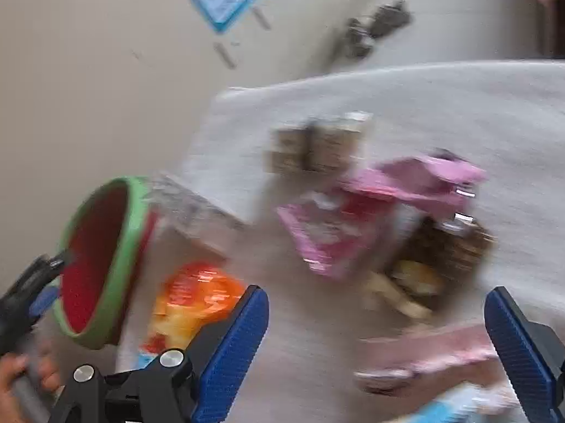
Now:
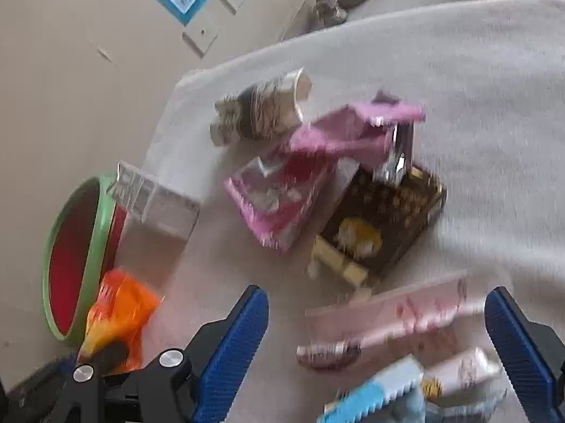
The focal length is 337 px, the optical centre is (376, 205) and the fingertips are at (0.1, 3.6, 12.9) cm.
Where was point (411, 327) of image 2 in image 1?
[465, 358]
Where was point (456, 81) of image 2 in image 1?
[502, 140]
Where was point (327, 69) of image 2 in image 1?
[382, 112]
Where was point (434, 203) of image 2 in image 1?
[483, 252]
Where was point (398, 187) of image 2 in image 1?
[453, 235]
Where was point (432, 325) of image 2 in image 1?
[480, 356]
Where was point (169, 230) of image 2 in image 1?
[215, 248]
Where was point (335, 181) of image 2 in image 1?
[394, 224]
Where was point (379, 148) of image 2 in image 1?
[451, 204]
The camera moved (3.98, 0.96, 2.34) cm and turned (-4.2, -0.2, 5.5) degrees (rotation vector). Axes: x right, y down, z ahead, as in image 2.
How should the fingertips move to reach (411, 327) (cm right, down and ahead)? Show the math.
In image 1: (465, 358)
Lens distortion: too large to triangulate
Depth ≈ 15.2 cm
Right of the camera ≈ 1.6 cm
Down from the camera ≈ 5.8 cm
From the fingertips = (right, down, depth) - fingertips = (1.6, 5.8, 15.2) - (0.1, 3.6, 12.9) = (1.5, 2.2, 2.3) cm
Between the fingers? no
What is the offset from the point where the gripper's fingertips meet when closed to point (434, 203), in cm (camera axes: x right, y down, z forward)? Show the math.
In image 1: (483, 252)
Lens distortion: too large to triangulate
Depth ≈ 18.4 cm
Right of the camera = (x - centre x) * depth / focal length = (434 - 376) * 18.4 / 337 = 3.2 cm
Down from the camera = (y - centre y) * depth / focal length = (203 - 205) * 18.4 / 337 = -0.1 cm
From the fingertips = (right, down, depth) - fingertips = (3.2, -0.1, 18.4) - (0.1, 3.6, 12.9) = (3.1, -3.7, 5.5) cm
Between the fingers? no
